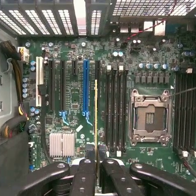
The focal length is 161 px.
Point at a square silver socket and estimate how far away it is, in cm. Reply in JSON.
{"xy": [150, 118], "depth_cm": 28.8}
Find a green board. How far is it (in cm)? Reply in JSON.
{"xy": [74, 98], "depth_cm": 29.2}
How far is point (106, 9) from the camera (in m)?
0.191
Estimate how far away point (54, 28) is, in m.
0.248
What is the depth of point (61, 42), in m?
0.287
